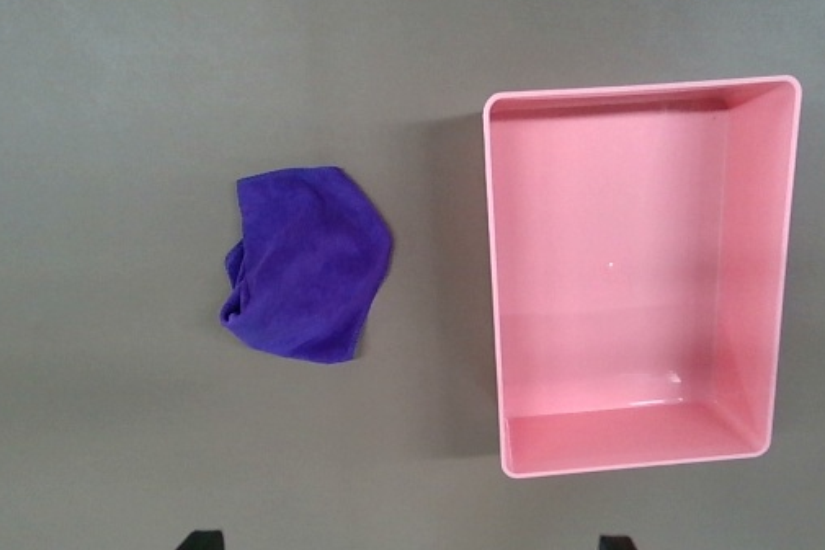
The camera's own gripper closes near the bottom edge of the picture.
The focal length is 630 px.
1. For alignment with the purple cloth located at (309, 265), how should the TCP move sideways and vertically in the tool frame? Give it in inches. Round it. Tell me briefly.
5 in left and 2 in up.
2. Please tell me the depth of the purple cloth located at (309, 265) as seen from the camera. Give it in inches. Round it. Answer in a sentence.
It's about 22 in away.
